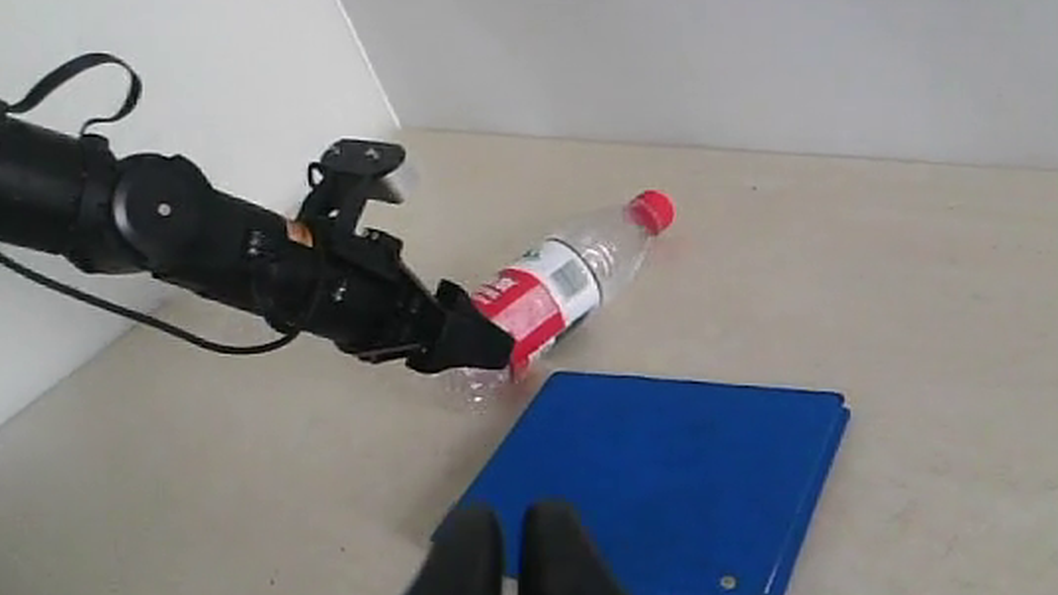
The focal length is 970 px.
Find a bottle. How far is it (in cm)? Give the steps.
Pixel: (586, 261)
Edge pixels: (524, 254), (582, 322)
Apparent size = √((582 - 524)² + (322 - 254)²) = 89 px
Actual size ≈ 6.3 cm
Depth = focal length · actual size / apparent size = 970 · 6.3 / 89 = 68.7 cm
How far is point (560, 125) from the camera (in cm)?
94.6
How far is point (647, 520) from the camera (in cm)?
50.4
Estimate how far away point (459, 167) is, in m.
1.00
